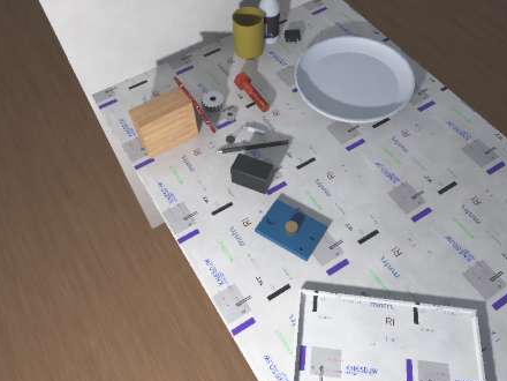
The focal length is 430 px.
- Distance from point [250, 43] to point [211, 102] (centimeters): 16.8
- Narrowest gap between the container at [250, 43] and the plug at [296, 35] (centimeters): 5.5
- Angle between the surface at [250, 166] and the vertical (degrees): 90
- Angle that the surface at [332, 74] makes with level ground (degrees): 0
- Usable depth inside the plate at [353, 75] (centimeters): 2.3
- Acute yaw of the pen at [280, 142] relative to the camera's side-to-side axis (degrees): 9
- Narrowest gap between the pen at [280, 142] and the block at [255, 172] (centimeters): 3.7
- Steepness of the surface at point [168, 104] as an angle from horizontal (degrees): 0
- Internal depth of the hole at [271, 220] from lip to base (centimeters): 0.3
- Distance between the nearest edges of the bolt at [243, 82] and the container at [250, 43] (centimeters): 6.6
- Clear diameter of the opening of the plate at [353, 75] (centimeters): 24.4
